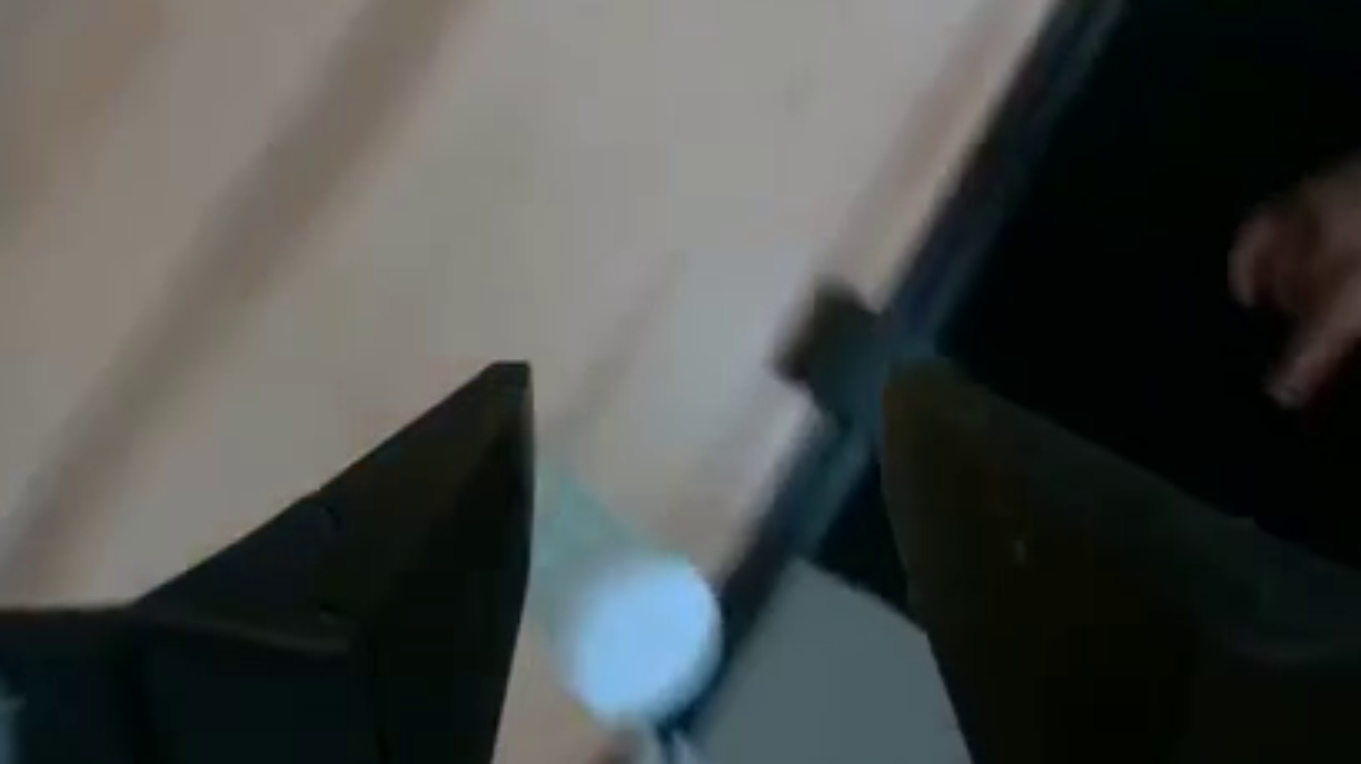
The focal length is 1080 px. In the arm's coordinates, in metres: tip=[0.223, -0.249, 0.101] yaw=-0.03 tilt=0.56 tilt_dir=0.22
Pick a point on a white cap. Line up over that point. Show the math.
White cap: pixel (625, 595)
Spot straight below the gripper: (360, 213)
Offset right in the picture ≈ 0.023 m
Offset up in the picture ≈ -0.057 m
Picture right, in the arm's axes = (cos(yaw), sin(yaw)) = (cos(-0.03), sin(-0.03)) = (1.000, -0.030)
Picture up, in the arm's axes = (-sin(yaw), cos(yaw)) = (0.030, 1.000)
Move = offset right · picture right + offset up · picture up = 0.023 · (1.000, -0.030) + (-0.057) · (0.030, 1.000) = (0.021, -0.058) m
New position = tip + move = (0.223, -0.249) + (0.021, -0.058) = (0.244, -0.307) m
Distance to move = √(0.021² + (-0.058)²) = 0.062 m
Lined up already (within 0.02 m)? 0.062 ≥ 0.02, so no
